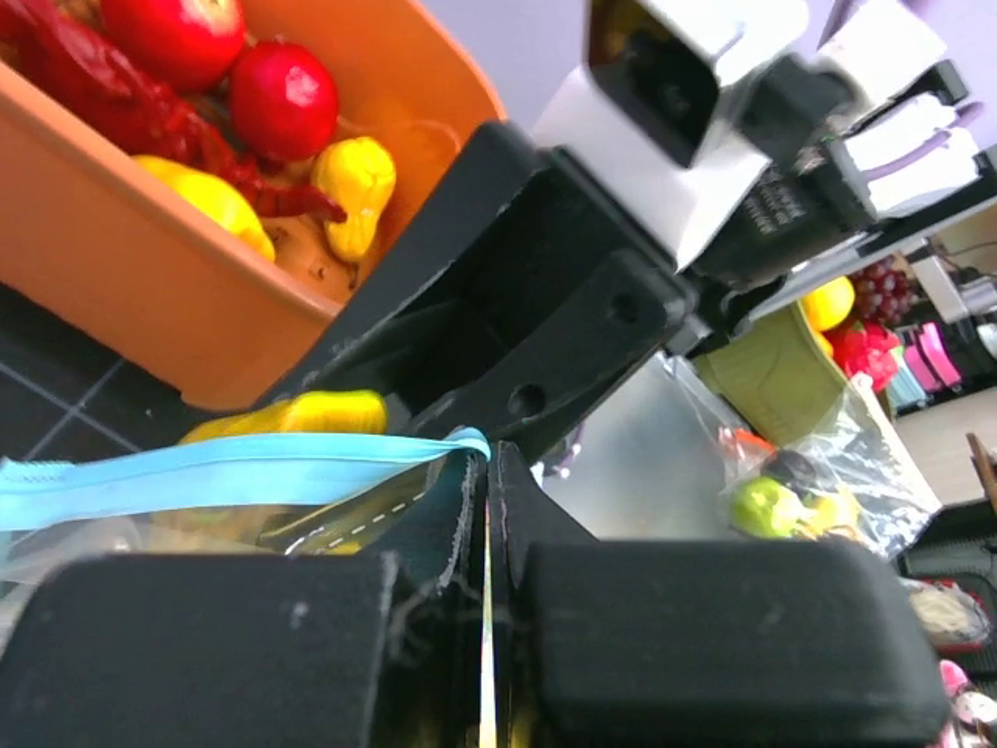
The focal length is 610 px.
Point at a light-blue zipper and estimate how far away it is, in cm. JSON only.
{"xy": [268, 468], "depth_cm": 12.6}
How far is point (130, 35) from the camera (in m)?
0.36
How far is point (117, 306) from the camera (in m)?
0.29
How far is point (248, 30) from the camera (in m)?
0.43
